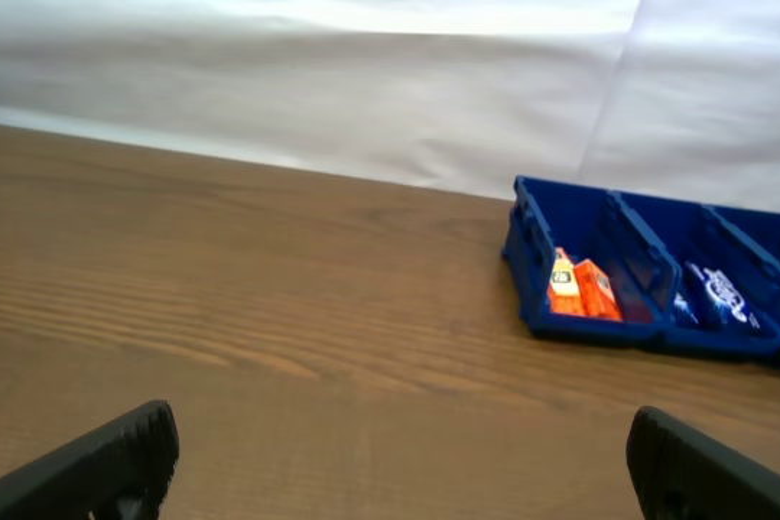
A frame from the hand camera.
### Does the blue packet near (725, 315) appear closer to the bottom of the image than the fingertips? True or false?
false

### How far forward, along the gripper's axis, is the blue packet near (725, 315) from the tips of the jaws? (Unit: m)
0.255 metres

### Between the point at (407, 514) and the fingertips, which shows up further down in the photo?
the point at (407, 514)

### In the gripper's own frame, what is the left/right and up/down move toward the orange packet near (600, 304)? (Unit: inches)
right 6.1 inches, down 5.1 inches

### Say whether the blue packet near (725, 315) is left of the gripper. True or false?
false

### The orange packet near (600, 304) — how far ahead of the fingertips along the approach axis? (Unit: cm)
27.0 centimetres

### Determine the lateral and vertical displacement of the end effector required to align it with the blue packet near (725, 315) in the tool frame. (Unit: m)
right 0.248 metres, down 0.129 metres

